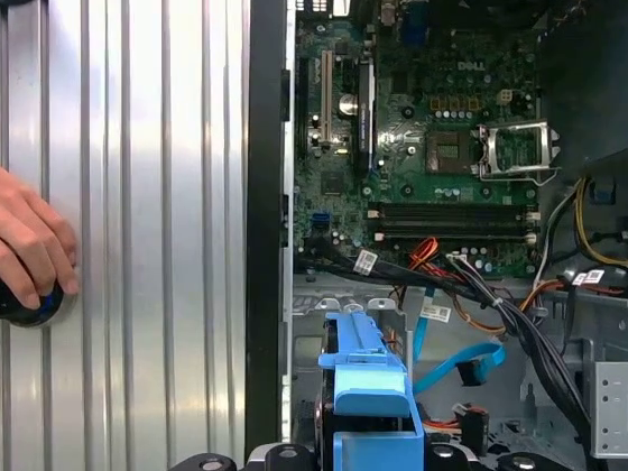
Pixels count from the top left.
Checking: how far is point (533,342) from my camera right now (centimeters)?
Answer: 32.8 cm
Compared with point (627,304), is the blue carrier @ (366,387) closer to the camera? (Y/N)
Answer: Y
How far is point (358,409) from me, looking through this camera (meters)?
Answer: 0.107 m
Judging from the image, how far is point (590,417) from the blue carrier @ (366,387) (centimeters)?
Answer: 27.5 cm
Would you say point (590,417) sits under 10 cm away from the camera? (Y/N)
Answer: N
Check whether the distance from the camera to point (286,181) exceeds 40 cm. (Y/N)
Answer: N
